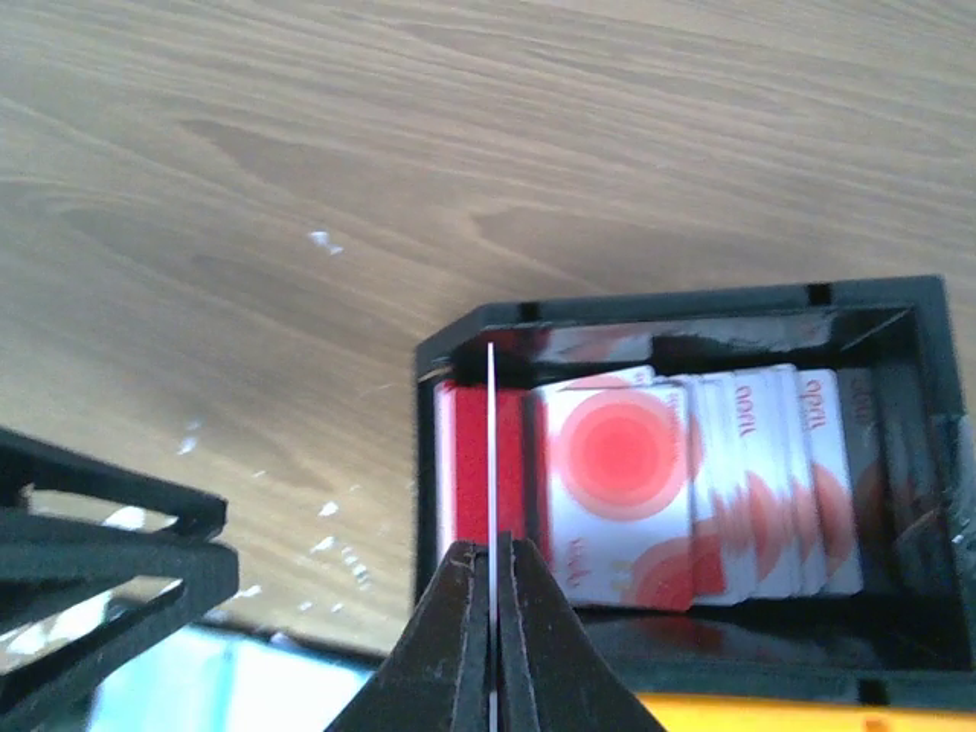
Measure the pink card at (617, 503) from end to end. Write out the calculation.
Actual size ≈ 8.5 cm
Opposite edges: (614, 387), (620, 604)
Size in the image = √((620 − 614)² + (604 − 387)²) = 217 px
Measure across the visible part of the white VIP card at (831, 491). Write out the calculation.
Actual size ≈ 8.4 cm
Opposite edges: (815, 370), (846, 594)
Size in the image = √((846 − 815)² + (594 − 370)²) = 226 px
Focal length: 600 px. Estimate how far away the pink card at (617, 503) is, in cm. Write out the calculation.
Distance = focal length × actual size ÷ size in the image = 600 × 8.5 ÷ 217 = 23.5 cm
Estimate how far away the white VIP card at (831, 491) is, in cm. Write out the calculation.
Distance = focal length × actual size ÷ size in the image = 600 × 8.4 ÷ 226 = 22.3 cm
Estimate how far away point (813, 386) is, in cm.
23.4
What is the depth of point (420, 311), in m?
0.289
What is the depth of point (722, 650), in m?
0.179
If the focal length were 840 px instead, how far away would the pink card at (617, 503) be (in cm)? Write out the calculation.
Distance = focal length × actual size ÷ size in the image = 840 × 8.5 ÷ 217 = 32.9 cm
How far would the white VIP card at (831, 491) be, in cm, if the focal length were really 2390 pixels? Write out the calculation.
Distance = focal length × actual size ÷ size in the image = 2390 × 8.4 ÷ 226 = 88.8 cm
